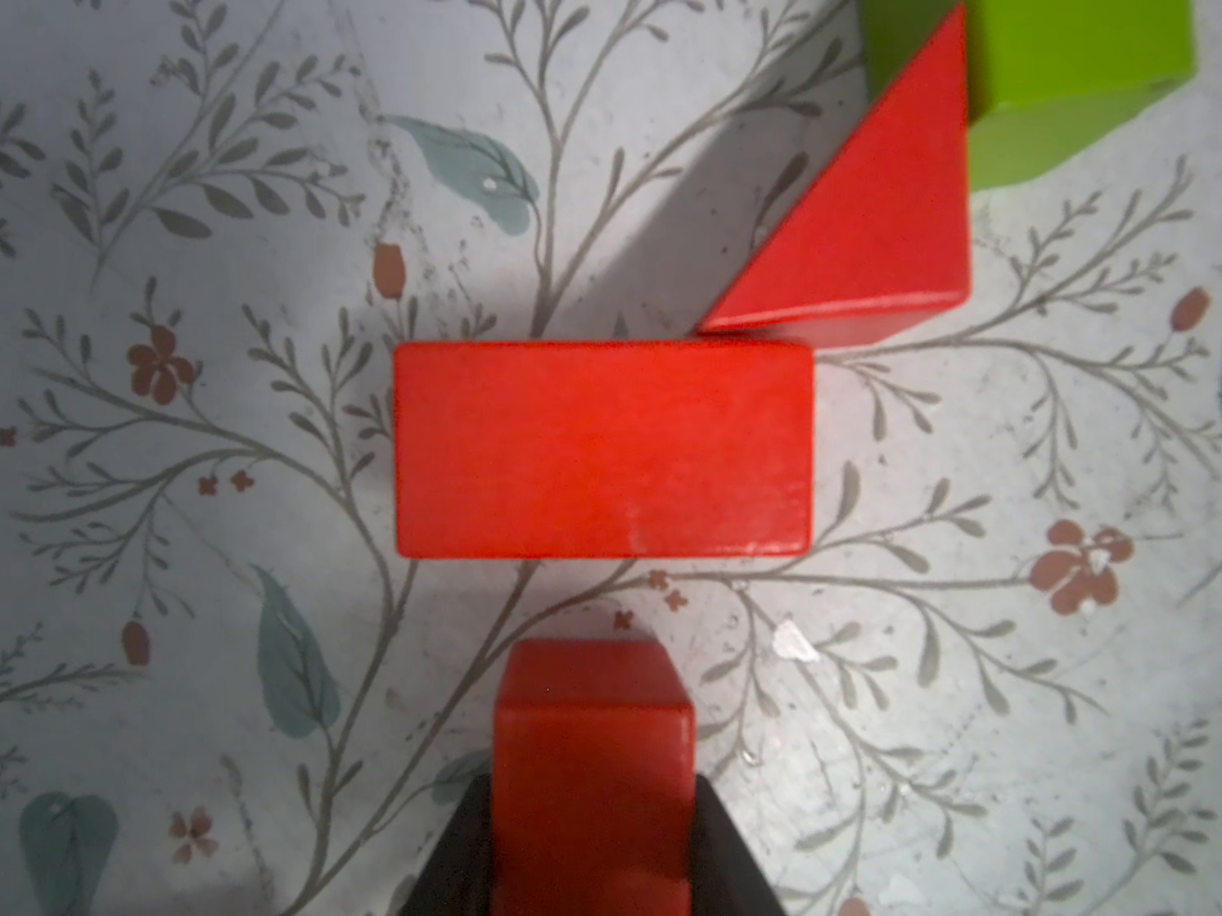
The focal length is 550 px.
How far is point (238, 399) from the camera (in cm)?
10.4
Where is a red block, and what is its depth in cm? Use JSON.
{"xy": [592, 747], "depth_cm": 7.9}
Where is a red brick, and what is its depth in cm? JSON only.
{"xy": [604, 448], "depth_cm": 7.6}
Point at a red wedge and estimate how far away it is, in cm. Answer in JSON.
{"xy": [872, 230], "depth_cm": 7.7}
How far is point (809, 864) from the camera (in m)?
0.108
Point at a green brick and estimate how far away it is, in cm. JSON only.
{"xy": [1076, 60], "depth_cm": 7.5}
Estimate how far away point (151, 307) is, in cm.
10.3
